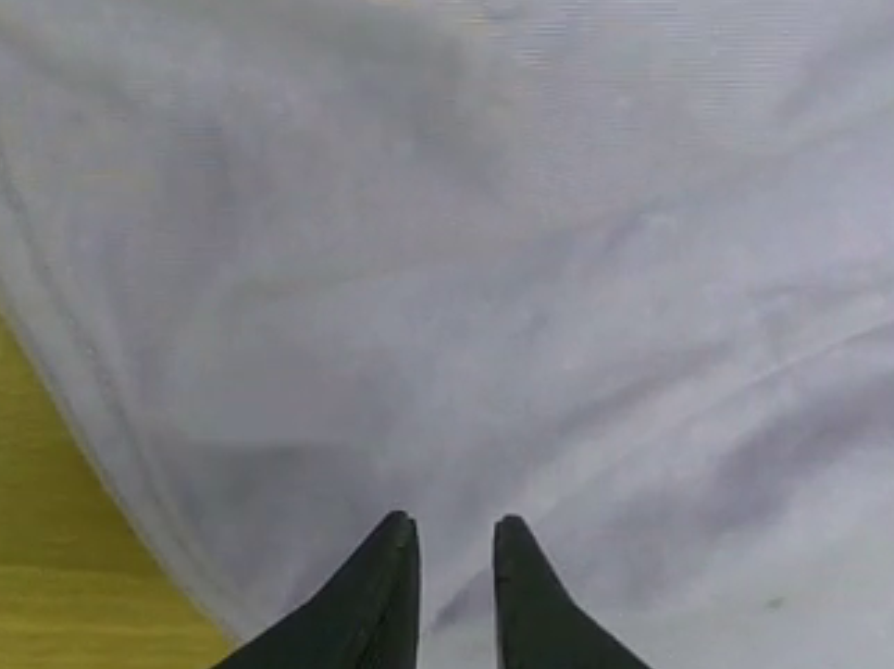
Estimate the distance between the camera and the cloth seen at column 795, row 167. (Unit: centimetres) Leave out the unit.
18.7
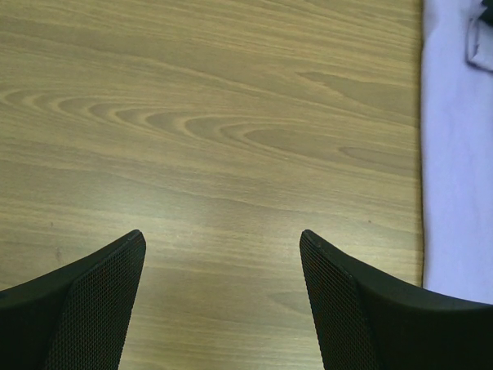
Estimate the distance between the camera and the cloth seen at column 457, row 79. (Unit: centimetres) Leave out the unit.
34.4
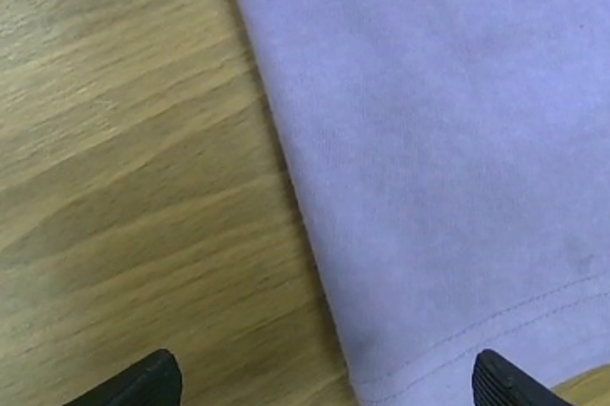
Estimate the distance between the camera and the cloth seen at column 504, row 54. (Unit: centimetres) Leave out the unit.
16.6
